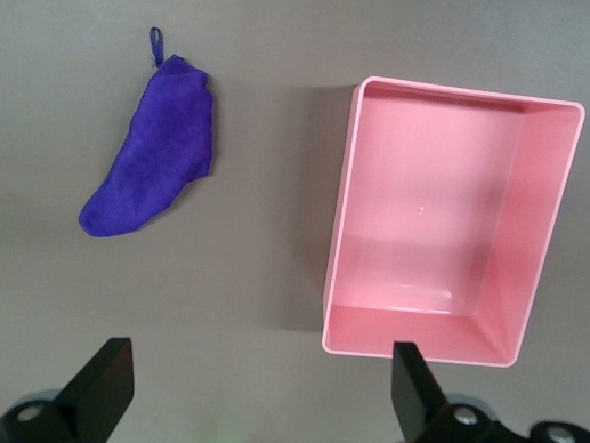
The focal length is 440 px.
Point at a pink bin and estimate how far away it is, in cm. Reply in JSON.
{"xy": [454, 172], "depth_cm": 57.3}
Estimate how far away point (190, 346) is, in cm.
63.1
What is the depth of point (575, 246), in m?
0.607
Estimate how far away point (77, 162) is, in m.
0.559
